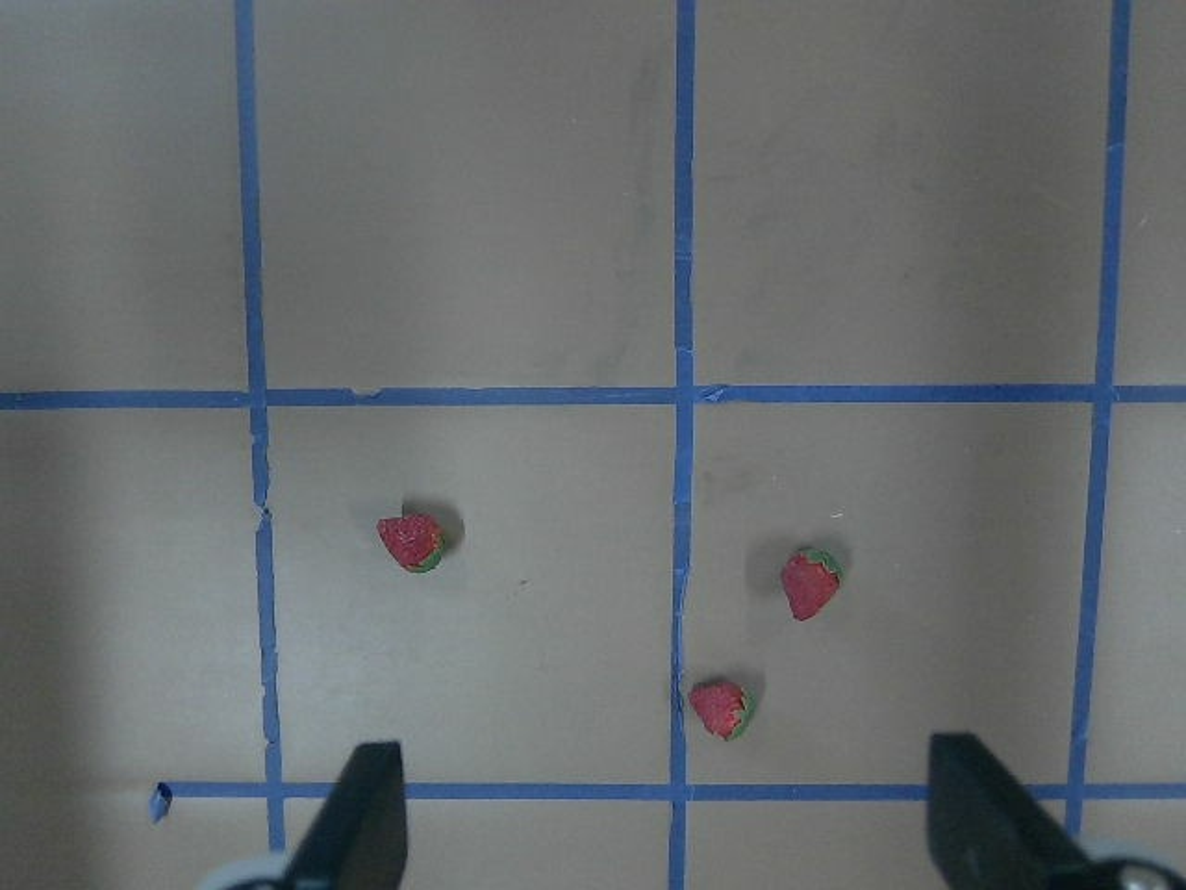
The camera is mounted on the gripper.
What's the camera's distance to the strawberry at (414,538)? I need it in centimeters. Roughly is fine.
~47 cm
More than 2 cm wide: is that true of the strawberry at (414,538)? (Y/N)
Y
